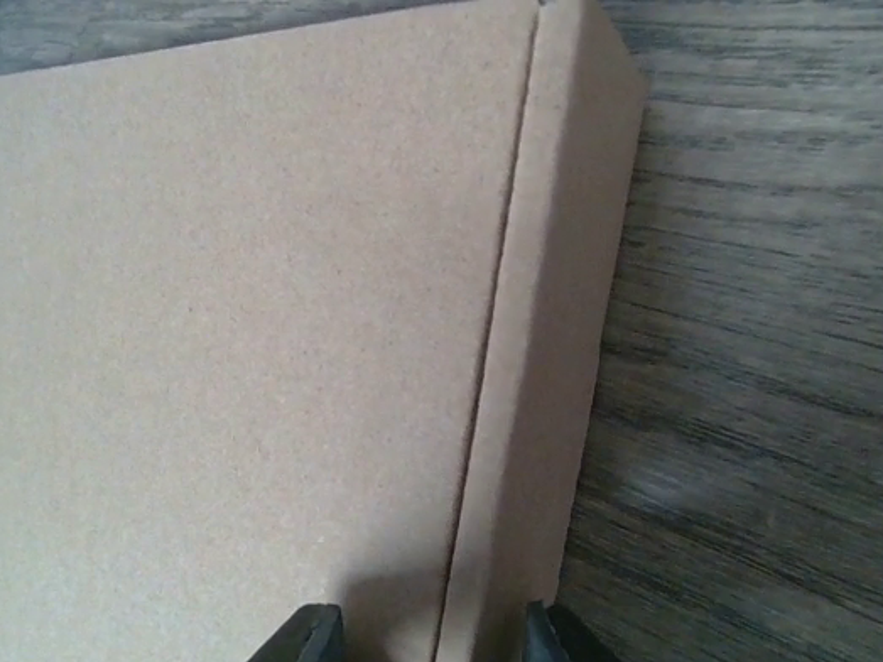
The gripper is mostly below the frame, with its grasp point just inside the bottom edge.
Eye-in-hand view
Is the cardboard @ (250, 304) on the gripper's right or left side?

left

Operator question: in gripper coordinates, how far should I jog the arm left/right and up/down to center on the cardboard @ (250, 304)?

left by 2.9 centimetres, then up by 4.2 centimetres

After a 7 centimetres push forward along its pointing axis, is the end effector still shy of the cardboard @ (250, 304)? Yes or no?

no

